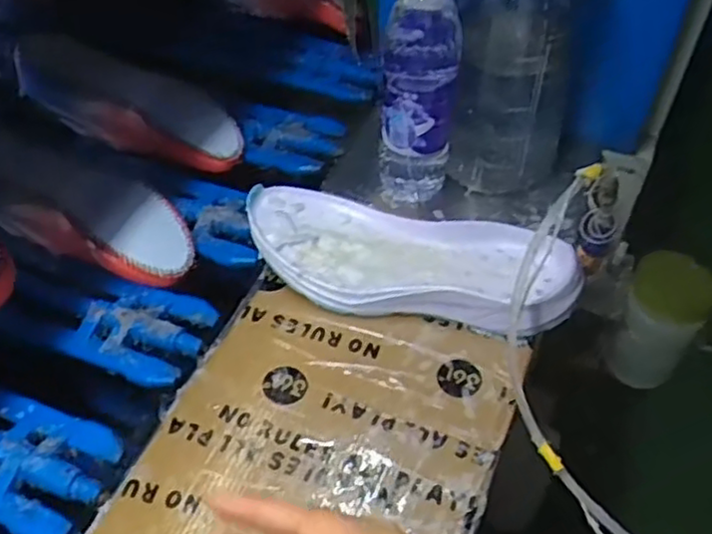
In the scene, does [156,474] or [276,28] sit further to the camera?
[276,28]

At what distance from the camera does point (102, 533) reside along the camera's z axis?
0.474 metres

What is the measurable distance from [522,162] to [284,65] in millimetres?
370

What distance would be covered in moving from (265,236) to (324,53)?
388 mm

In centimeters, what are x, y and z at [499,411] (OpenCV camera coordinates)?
(10.7, 10.9, 53.2)

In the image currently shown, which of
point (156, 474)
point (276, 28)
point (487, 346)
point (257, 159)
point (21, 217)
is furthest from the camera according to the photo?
point (276, 28)

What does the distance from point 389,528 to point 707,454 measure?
0.822 m

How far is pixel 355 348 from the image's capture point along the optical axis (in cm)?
57.2

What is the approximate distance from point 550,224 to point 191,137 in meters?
0.413

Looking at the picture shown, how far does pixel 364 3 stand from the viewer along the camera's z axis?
0.768m

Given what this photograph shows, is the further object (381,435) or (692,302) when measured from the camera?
(692,302)

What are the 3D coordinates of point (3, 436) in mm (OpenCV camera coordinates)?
(-280, 135, 563)

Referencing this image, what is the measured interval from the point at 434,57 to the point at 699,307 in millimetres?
447

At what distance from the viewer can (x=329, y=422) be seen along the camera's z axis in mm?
526

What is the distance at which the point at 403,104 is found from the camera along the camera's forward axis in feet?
1.942

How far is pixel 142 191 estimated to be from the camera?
2.245 feet

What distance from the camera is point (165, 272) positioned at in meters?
0.659

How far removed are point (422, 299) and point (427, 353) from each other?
0.053 meters

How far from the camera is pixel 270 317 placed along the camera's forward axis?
0.591 m

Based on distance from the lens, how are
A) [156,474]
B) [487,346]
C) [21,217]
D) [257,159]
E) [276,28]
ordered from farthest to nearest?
[276,28], [257,159], [21,217], [487,346], [156,474]

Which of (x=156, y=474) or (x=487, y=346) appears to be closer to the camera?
(x=156, y=474)

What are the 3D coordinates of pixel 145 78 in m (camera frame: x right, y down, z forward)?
(-0.223, -0.200, 0.752)

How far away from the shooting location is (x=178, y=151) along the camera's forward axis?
75.8 cm
